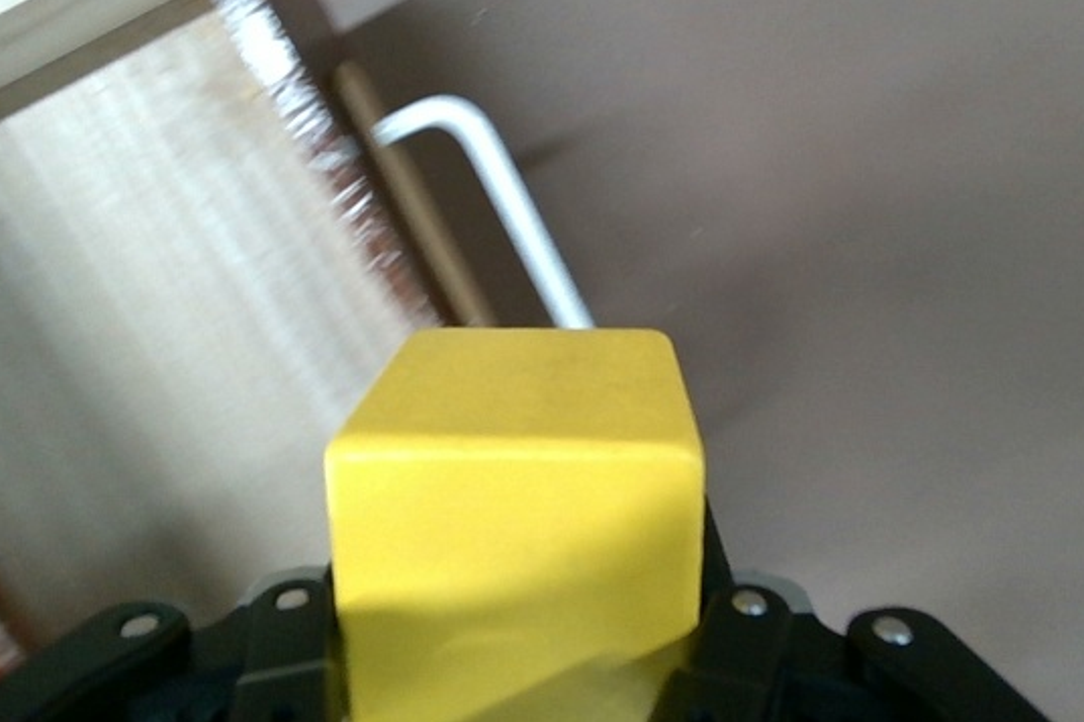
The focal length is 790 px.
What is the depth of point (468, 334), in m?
0.144
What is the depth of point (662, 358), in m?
0.135
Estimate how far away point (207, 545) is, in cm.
30.6
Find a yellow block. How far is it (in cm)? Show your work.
Location: (518, 470)
Endpoints: (332, 530), (700, 530)
Apparent size = 700 - 332 = 368 px
Real size ≈ 5.0 cm
Distance from the camera = focal length * real size / apparent size = 790 * 5.0 / 368 = 10.7 cm
